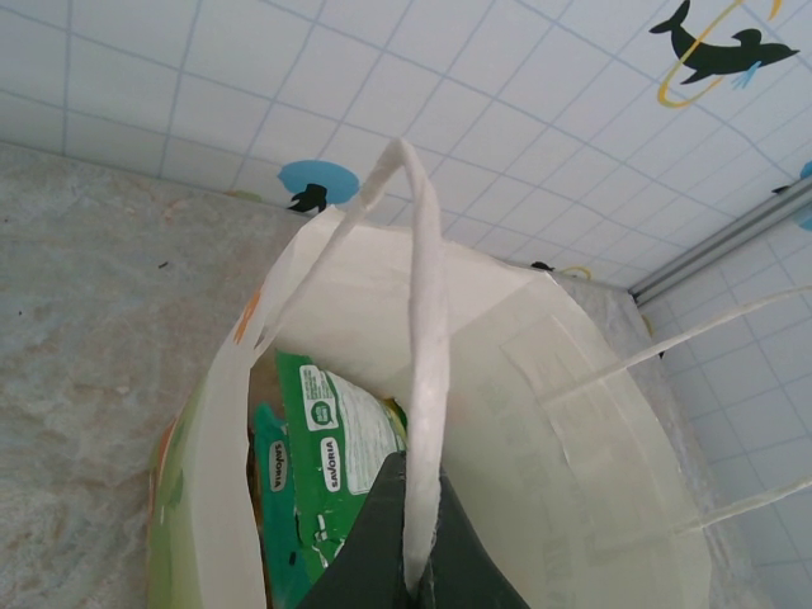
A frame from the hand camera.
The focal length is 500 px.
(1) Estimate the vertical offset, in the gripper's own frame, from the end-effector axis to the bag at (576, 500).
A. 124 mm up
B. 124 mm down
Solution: B
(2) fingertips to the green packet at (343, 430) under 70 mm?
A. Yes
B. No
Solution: B
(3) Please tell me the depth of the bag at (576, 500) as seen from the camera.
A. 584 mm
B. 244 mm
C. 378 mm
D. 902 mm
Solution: B
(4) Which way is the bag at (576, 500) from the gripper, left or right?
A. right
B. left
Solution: A
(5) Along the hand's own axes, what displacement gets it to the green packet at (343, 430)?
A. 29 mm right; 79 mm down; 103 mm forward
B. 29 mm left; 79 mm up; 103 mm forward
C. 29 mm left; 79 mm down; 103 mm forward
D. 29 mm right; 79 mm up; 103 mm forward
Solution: C
